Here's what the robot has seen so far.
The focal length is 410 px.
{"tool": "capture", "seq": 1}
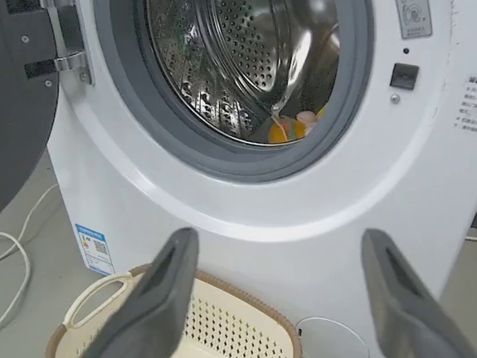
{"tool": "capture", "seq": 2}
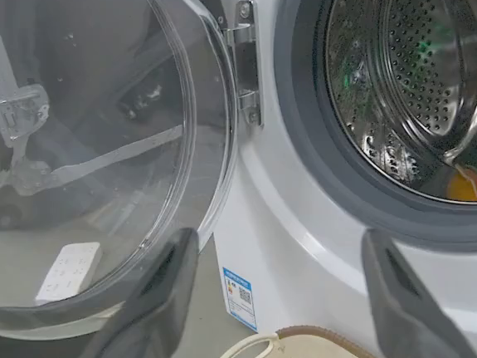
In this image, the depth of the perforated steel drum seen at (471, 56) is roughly 65 cm.
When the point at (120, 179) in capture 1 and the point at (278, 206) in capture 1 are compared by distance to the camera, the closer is the point at (278, 206) in capture 1.
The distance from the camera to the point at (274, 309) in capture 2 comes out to 62 cm.
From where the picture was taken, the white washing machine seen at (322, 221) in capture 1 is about 49 cm away.
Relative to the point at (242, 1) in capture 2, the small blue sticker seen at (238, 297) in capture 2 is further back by 22 cm.
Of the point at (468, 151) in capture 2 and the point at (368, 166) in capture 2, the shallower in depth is the point at (368, 166) in capture 2.
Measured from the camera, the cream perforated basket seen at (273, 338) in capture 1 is 56 cm away.
